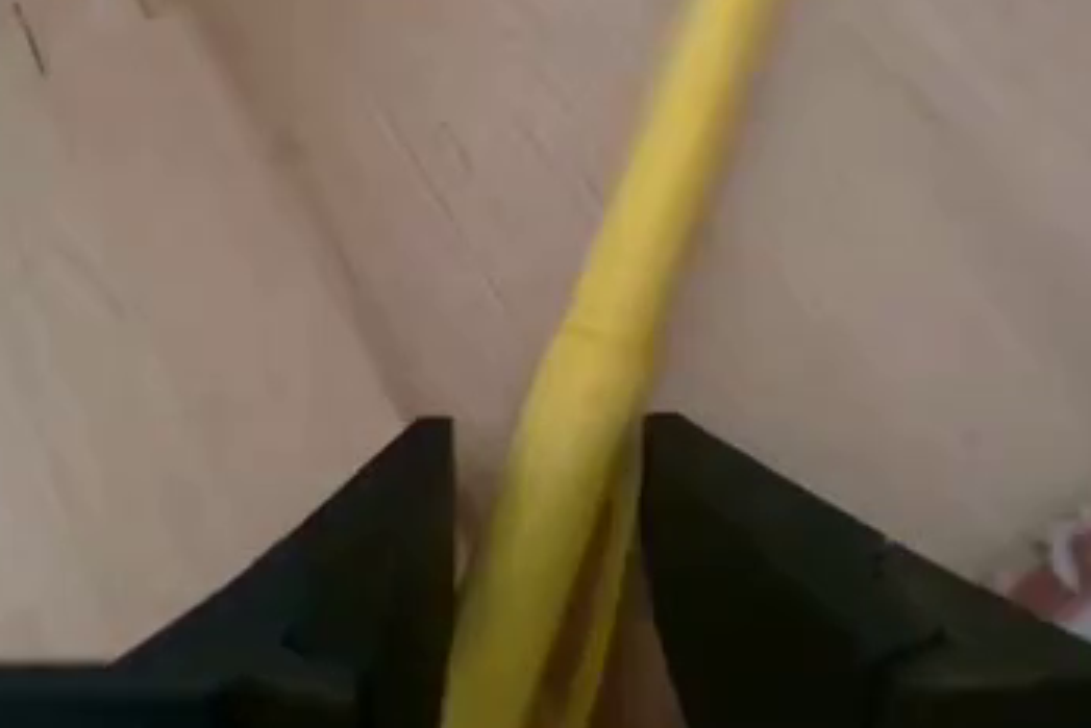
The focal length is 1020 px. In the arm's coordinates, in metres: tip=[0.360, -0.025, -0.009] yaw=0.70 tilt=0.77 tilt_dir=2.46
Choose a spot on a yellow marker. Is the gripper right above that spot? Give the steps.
Yellow marker: at (658, 235)
Where the gripper would land: (555, 469)
Error right in the image ≈ 0.013 m
Error up in the image ≈ 0.025 m
Image right, in the arm's axes = (cos(yaw), sin(yaw)) = (cos(0.70), sin(0.70)) = (0.765, 0.644)
Image up, in the arm's axes = (-sin(yaw), cos(yaw)) = (-0.644, 0.765)
Move = error right * image right + error up * image up = 0.013 * (0.765, 0.644) + 0.025 * (-0.644, 0.765) = (-0.006, 0.027) m
New position = tip + move = (0.360, -0.025) + (-0.006, 0.027) = (0.354, 0.002) m
Length of the move = sqrt((-0.006)^2 + 0.027^2) = 0.028 m
Lined up (within 0.02 m)? 0.028 >= 0.02, so no
